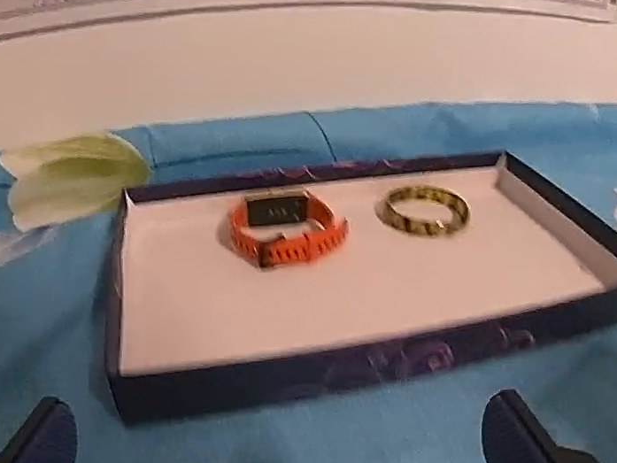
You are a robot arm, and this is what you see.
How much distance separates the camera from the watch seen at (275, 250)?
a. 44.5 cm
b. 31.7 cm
b
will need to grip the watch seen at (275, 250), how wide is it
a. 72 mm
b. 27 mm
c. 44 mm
a
